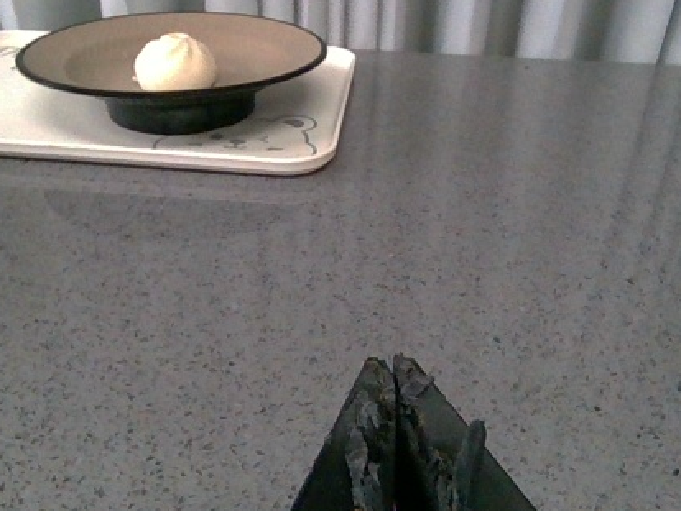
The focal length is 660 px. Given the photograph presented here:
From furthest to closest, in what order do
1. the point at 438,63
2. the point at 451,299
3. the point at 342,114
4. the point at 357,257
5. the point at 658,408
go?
1. the point at 438,63
2. the point at 342,114
3. the point at 357,257
4. the point at 451,299
5. the point at 658,408

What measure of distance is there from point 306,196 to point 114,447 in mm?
205

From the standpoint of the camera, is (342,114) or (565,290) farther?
(342,114)

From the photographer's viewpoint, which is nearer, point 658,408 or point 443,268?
point 658,408

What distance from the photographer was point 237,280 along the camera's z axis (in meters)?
0.320

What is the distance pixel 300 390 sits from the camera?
258 millimetres

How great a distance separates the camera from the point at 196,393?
0.254 meters

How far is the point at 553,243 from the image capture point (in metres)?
0.360

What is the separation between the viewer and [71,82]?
0.447m

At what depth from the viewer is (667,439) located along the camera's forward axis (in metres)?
0.244

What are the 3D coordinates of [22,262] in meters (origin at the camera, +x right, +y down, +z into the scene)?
(-0.162, 0.003, 0.328)

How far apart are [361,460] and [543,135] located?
1.522 ft

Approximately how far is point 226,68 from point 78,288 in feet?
0.920

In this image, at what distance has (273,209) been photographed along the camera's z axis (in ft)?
1.250

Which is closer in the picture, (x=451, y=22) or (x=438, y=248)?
(x=438, y=248)

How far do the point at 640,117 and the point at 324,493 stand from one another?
1.782 feet

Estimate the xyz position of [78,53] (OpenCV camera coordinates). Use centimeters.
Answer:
(-20.5, -15.8, 49.8)

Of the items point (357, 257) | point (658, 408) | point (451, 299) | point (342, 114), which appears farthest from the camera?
point (342, 114)

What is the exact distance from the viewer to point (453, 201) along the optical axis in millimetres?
400

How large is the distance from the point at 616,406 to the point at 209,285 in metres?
0.185

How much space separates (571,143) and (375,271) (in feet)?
0.767

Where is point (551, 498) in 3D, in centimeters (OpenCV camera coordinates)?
(7.0, 8.0, 22.1)

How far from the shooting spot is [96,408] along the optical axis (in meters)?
0.246
